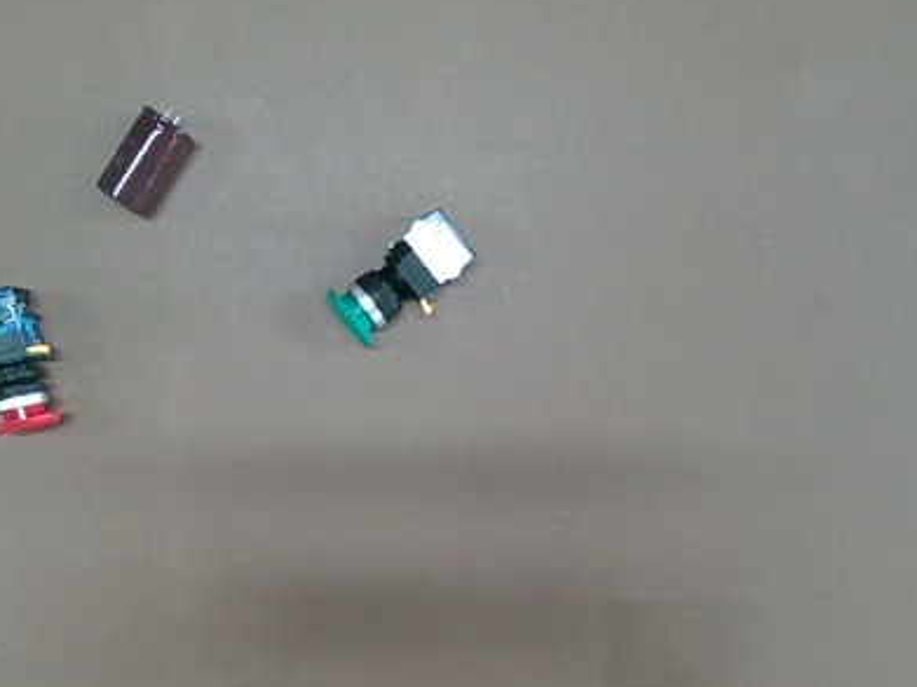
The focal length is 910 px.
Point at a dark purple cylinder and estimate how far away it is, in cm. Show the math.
Pixel: (153, 151)
Edge pixels: (120, 203), (174, 118)
Span in the image = √((174 - 120)² + (203 - 118)²) = 101 px
Physical span ≈ 5.3 cm
Distance = focal length × physical span / span in the image = 910 × 5.3 / 101 = 47.8 cm
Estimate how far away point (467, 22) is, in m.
0.489
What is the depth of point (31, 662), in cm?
55.5
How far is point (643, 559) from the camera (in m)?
0.541
